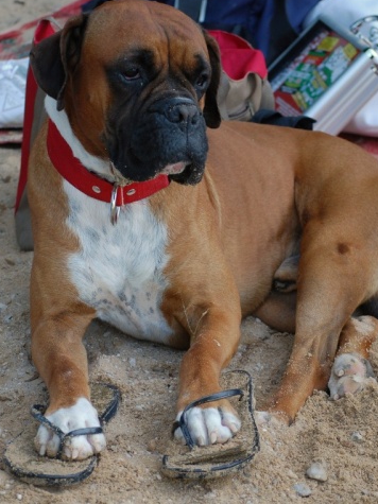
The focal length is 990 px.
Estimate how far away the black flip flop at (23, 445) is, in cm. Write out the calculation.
Opposite edges: (95, 381), (55, 487)
Real size ≈ 31.4 cm
Size in pixels = √((95 − 55)² + (487 − 381)²) = 113 px
Distance from the camera = focal length × real size ÷ size in pixels = 990 × 31.4 ÷ 113 = 275.1 cm
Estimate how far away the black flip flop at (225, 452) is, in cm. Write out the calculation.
Opposite edges: (225, 371), (225, 475)
Real size ≈ 29.2 cm
Size in pixels = 475 − 371 = 104 px
Distance from the camera = focal length × real size ÷ size in pixels = 990 × 29.2 ÷ 104 = 278.0 cm
